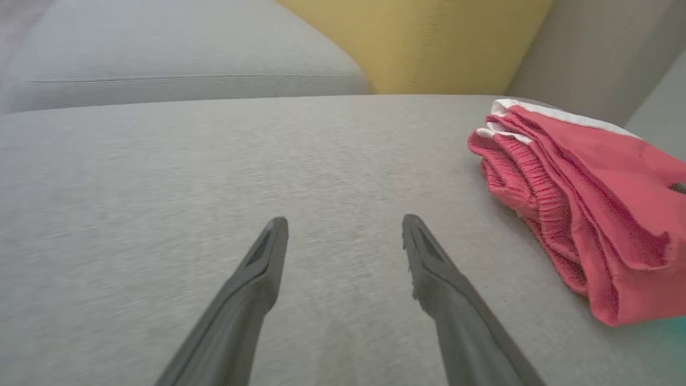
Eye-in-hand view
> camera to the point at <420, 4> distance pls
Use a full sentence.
Judging by eye, the point at <420, 4> is 0.481 meters from the camera.
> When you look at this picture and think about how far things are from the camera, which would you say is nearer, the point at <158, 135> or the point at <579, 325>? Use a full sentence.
In this photo, of the point at <158, 135> and the point at <579, 325>, the one closer to the camera is the point at <579, 325>.
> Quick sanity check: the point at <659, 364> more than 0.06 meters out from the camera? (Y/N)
Y
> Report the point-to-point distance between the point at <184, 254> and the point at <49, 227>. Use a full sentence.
Going straight from the point at <184, 254> to the point at <49, 227> covers 0.068 meters.
